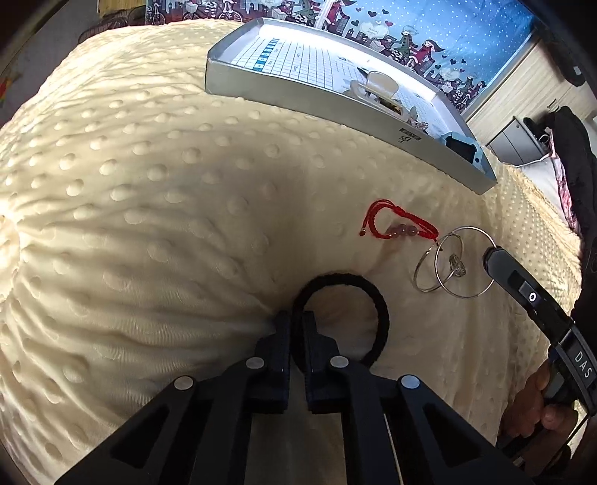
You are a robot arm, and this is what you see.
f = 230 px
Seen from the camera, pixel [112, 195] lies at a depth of 8.0 centimeters.
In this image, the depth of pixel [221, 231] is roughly 9.7 centimeters.
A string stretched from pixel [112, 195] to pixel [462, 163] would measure 29.1 centimeters.
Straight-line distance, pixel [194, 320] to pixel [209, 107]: 14.1 centimeters.
